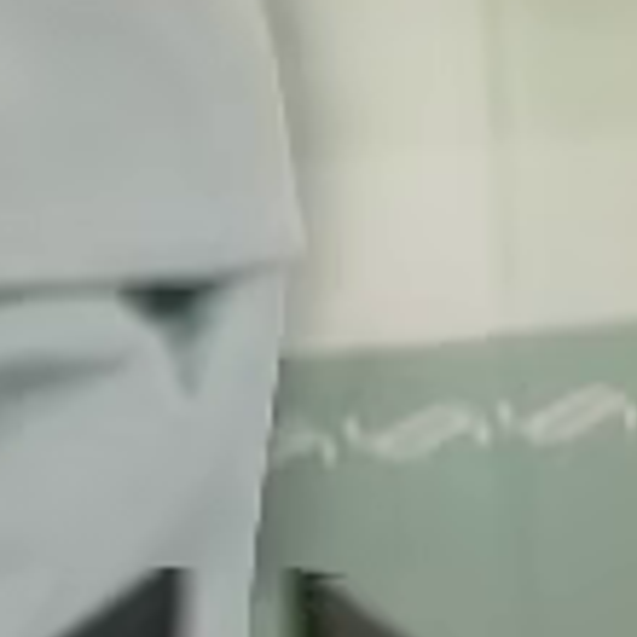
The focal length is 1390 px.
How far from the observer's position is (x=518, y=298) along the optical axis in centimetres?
30.7

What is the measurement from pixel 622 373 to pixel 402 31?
8.9cm

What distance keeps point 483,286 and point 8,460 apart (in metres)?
0.11

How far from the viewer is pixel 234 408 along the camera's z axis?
0.961 ft

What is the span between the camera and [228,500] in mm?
293

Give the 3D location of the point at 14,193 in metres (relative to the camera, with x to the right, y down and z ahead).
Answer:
(-0.062, -0.025, 0.283)

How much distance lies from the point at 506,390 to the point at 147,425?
7.9 cm

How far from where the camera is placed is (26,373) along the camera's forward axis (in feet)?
0.93

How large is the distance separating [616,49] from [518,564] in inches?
4.52

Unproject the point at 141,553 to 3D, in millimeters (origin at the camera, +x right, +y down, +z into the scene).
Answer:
(-37, 49, 289)

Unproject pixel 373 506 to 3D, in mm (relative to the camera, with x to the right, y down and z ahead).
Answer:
(12, 41, 302)

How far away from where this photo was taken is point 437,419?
0.998ft

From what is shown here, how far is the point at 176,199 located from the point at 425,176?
0.177ft

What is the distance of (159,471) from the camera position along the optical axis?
29.0 centimetres

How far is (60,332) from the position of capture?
28.3cm

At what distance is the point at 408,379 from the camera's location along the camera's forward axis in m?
0.30

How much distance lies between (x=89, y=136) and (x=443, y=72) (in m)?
0.08

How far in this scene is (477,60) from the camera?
11.93 inches
